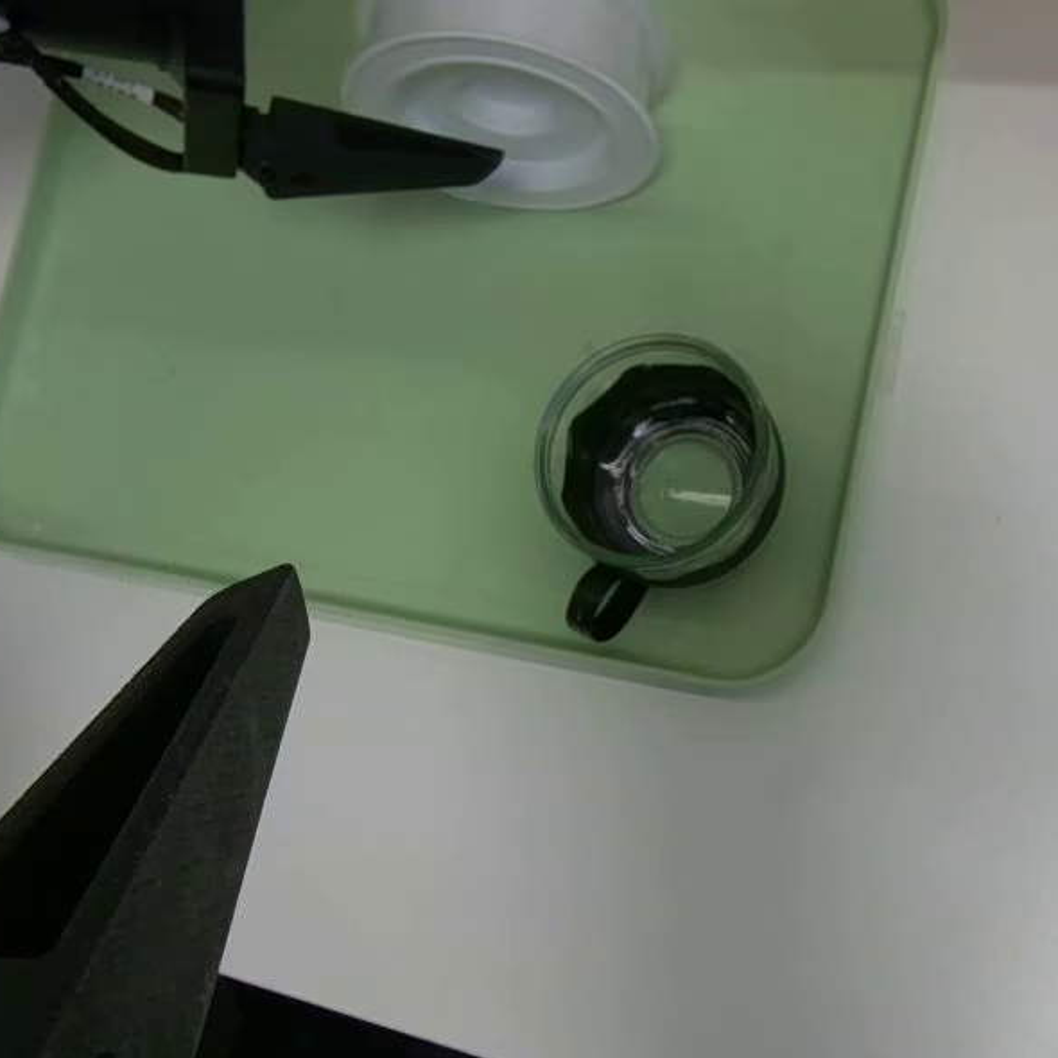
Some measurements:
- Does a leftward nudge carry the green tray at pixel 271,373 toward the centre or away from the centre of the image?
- Away from the centre.
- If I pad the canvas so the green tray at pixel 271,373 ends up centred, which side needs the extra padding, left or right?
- Left.
